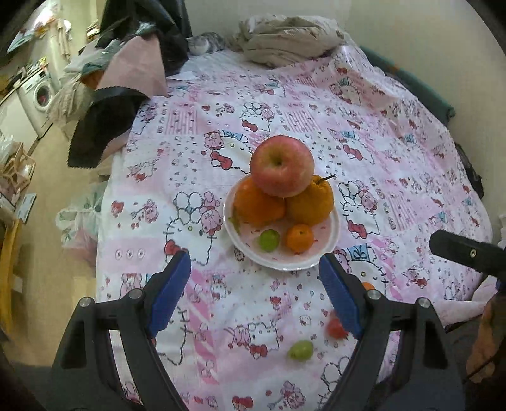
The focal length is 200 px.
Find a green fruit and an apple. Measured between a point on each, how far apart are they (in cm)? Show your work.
Green fruit: pixel (269, 239), depth ≈ 28.4 cm
Apple: pixel (281, 166), depth ≈ 23.0 cm
Offset in the image plane ≈ 9.8 cm
Depth offset = 28.4 - 23.0 = 5.4 cm
Distance = √(offset in the image plane² + depth offset²) = √(9.8² + 5.4²) = 11.2 cm
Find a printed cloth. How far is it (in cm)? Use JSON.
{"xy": [401, 186], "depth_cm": 39.6}
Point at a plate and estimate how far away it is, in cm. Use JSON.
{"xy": [281, 259], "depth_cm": 28.6}
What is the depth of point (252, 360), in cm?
19.3
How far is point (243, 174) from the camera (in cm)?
37.8
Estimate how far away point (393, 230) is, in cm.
33.6
